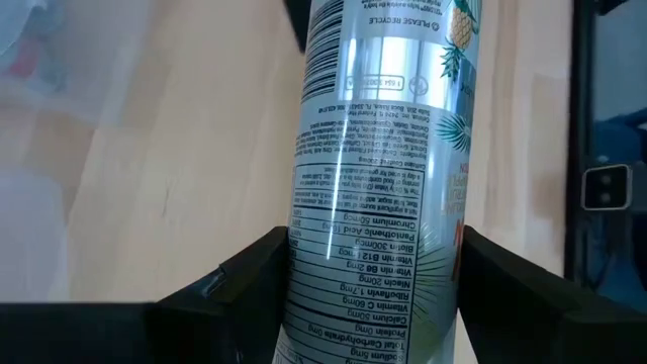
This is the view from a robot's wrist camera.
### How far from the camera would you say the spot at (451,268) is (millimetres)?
85 mm

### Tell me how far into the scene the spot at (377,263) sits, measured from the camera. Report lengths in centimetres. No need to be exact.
8 cm

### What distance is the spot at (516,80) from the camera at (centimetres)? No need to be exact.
36 cm

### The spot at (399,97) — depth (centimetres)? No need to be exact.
8 cm

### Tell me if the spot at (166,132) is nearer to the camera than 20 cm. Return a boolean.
false

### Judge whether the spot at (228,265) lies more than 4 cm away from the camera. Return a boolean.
true

